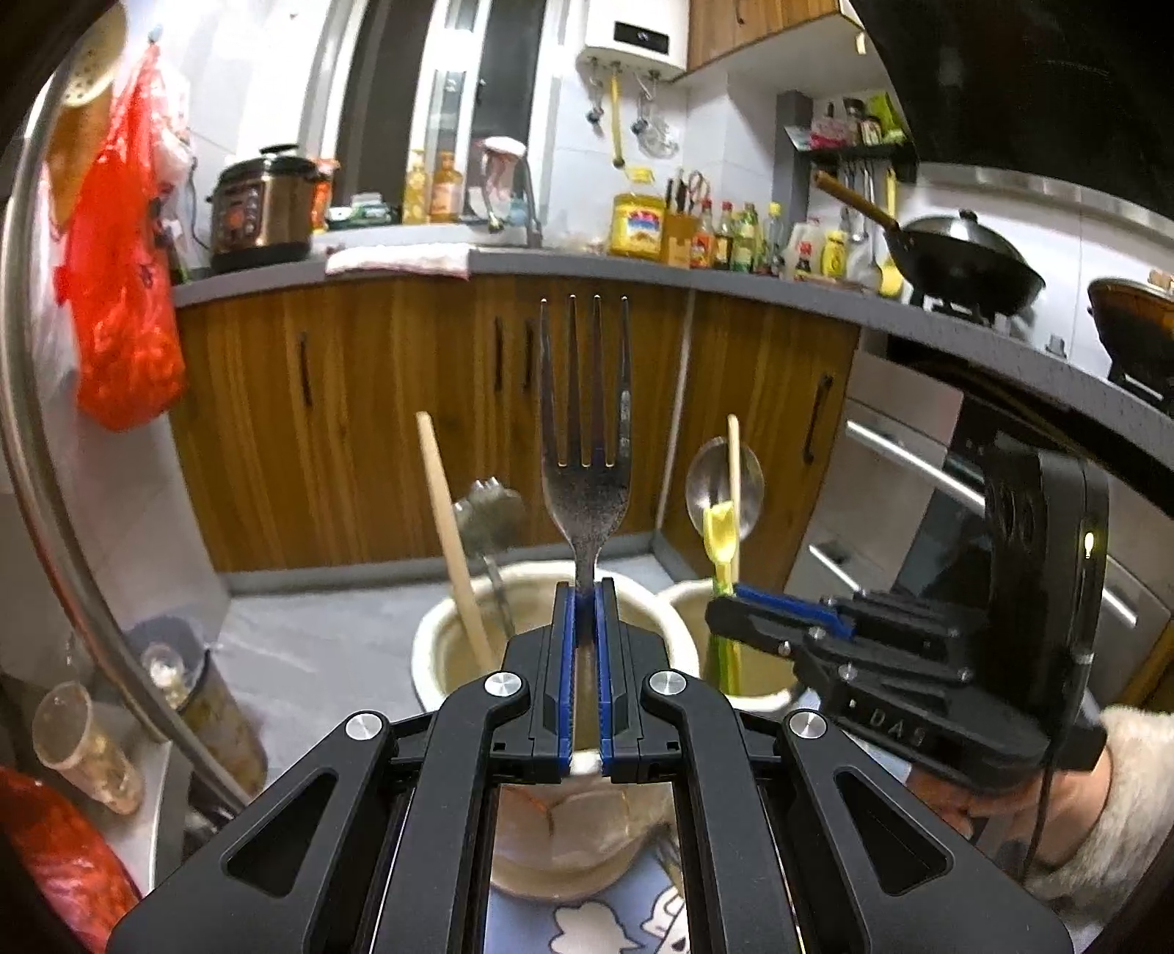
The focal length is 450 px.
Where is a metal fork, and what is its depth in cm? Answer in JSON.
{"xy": [585, 494], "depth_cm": 13.1}
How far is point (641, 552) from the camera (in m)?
1.273
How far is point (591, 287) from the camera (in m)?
0.874
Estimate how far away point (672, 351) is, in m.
1.004
